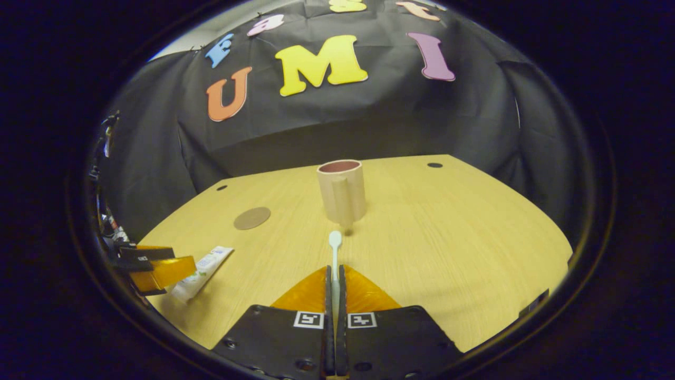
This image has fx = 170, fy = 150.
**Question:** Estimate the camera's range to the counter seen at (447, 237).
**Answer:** 0.215 m

